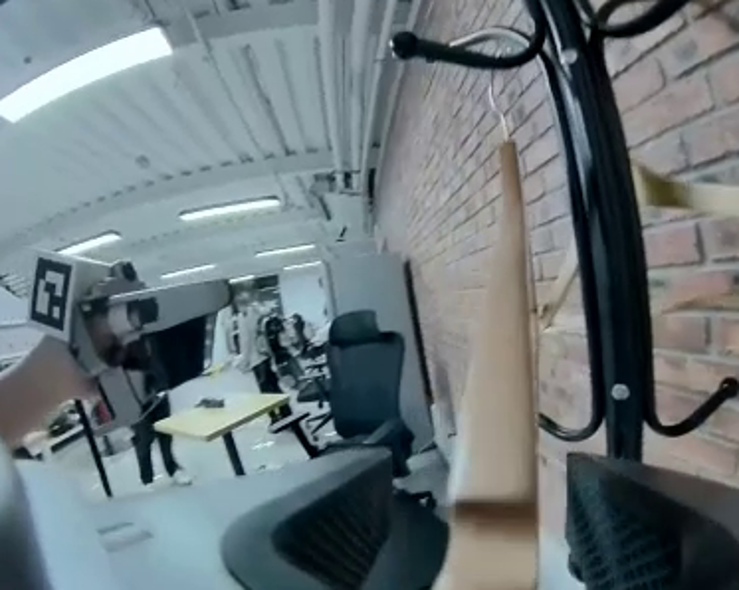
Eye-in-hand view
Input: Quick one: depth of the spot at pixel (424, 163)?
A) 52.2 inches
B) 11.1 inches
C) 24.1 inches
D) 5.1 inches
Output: A
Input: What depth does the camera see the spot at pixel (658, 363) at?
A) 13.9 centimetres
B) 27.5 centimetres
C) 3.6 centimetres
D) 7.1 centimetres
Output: B
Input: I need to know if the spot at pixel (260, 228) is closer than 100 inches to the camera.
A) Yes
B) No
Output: B
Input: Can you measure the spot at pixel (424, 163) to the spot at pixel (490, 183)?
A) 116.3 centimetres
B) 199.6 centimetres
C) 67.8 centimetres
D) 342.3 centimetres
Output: C
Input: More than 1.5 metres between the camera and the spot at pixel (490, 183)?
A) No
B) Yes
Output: A
